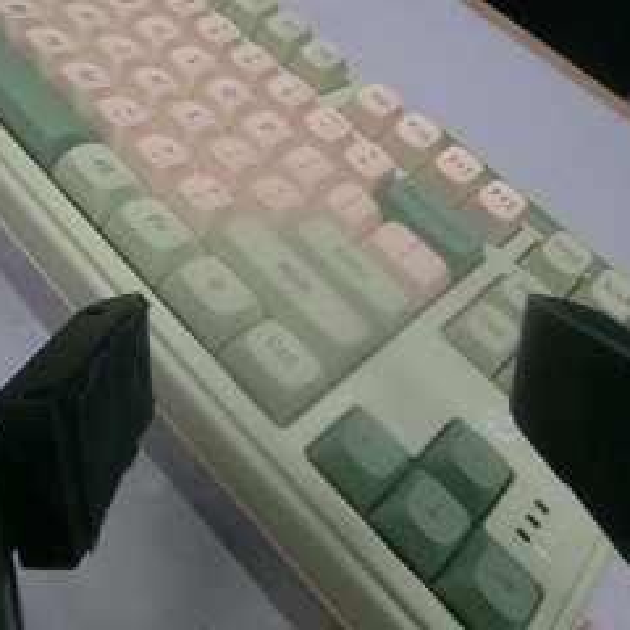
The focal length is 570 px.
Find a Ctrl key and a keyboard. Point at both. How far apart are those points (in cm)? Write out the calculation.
Ctrl key: pixel (266, 360), depth ~ 13.2 cm
Keyboard: pixel (213, 177), depth ~ 16.8 cm
Offset across the image ~ 5.4 cm
Depth offset = 16.8 - 13.2 = 3.6 cm
Straight-line distance = sqrt(offset across the image**2 + depth offset**2) = sqrt(5.4**2 + 3.6**2) = 6.5 cm
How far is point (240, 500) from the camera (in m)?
0.132
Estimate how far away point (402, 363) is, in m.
0.150
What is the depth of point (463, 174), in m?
0.191
